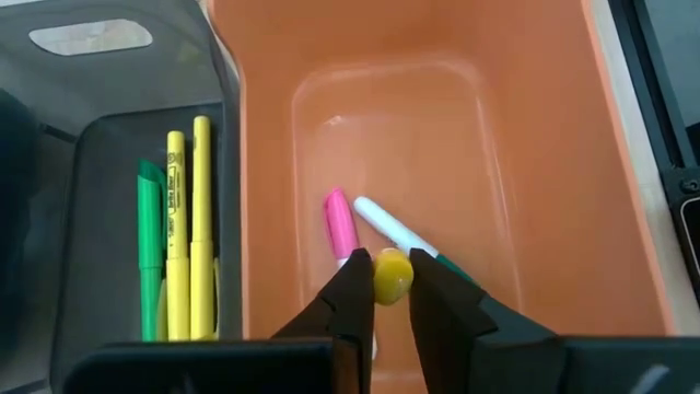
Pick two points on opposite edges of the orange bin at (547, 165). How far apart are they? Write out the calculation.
Real size ≈ 14.4 cm
Edge pixels: (242, 169), (630, 165)
Size in the image = √((630 − 242)² + (169 − 165)²) = 388 px
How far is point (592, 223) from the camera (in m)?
0.130
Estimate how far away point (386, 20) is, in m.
0.188
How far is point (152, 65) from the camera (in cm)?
18.5
